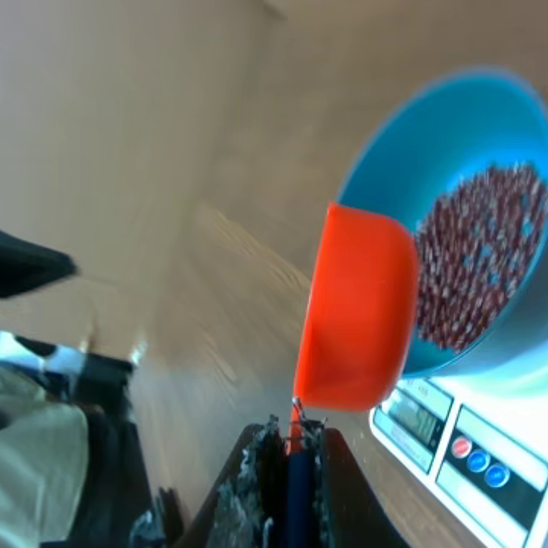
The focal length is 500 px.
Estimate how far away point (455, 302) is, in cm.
29.9
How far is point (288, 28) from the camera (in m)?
0.88
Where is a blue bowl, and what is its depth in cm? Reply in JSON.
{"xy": [472, 124], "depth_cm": 29.0}
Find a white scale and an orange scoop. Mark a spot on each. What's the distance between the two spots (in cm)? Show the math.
White scale: pixel (492, 433), depth ≈ 27.9 cm
Orange scoop: pixel (367, 265), depth ≈ 13.2 cm
Difference across the image ≈ 12.9 cm
Depth difference = 27.9 − 13.2 = 14.7 cm
Distance = √(difference across the image² + depth difference²) = √(12.9² + 14.7²) = 19.6 cm
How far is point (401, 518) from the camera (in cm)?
34.0
